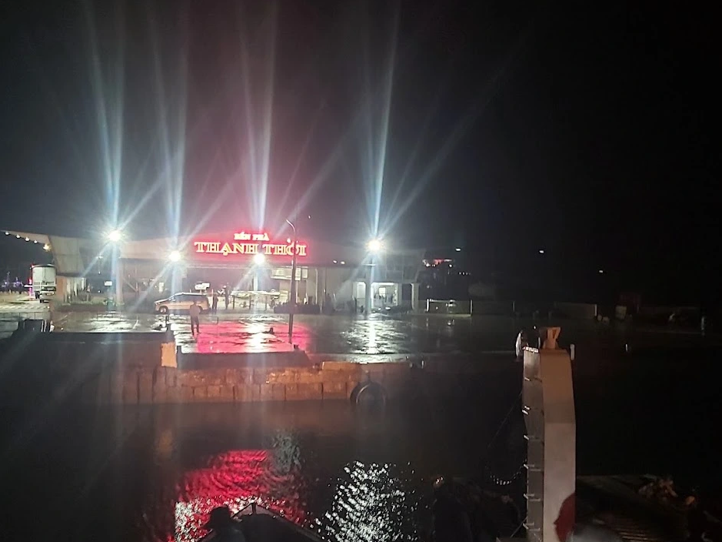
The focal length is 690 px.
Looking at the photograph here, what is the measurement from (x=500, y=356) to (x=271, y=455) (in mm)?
10252

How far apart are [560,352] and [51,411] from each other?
15.3 m

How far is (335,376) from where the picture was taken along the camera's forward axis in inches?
733

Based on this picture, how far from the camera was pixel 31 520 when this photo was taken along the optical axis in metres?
10.3

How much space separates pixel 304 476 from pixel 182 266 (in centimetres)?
2883

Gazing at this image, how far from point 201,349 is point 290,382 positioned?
4.62m

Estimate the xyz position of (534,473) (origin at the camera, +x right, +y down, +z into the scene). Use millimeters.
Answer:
(1241, 1441, 4916)

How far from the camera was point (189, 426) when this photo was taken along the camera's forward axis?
16067 millimetres

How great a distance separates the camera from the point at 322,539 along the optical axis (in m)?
9.09

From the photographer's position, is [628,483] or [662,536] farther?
[628,483]

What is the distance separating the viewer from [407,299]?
148 feet

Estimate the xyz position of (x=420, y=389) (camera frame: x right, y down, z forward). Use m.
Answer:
(1.65, 3.27, 18.98)

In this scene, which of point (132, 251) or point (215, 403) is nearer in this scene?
point (215, 403)

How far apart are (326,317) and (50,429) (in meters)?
21.5

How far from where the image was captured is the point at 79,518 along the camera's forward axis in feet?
34.0

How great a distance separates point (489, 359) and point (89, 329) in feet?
47.7

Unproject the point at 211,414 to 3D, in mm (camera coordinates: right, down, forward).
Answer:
(-3679, 3544, 17171)

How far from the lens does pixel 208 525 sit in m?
7.01

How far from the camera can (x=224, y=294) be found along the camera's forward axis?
42.4 meters

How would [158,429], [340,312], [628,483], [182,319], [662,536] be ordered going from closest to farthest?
[662,536]
[628,483]
[158,429]
[182,319]
[340,312]

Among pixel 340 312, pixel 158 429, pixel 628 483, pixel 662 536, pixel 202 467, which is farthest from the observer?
pixel 340 312

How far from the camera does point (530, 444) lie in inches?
197

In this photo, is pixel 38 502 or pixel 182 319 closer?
pixel 38 502
